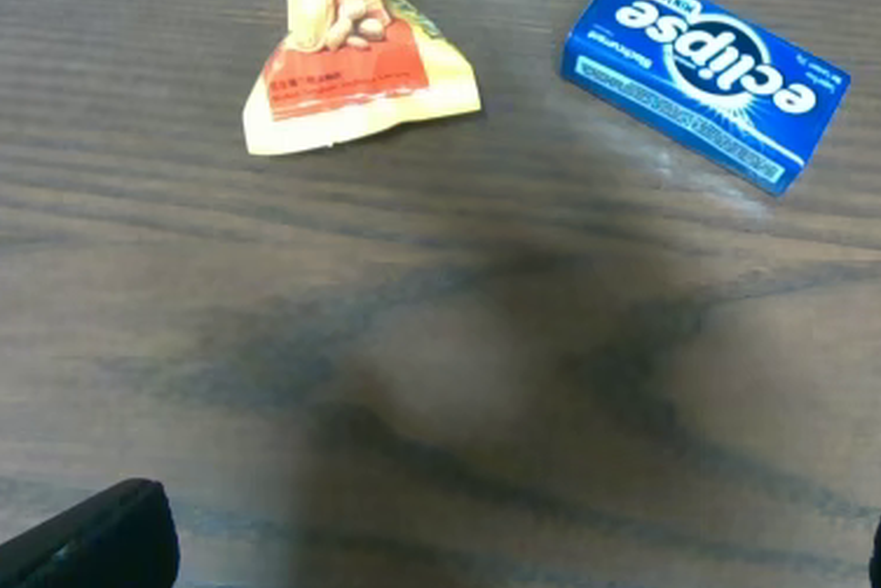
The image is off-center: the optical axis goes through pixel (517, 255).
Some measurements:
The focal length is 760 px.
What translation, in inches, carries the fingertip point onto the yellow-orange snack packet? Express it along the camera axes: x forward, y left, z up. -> (4.5, 1.7, 3.3)
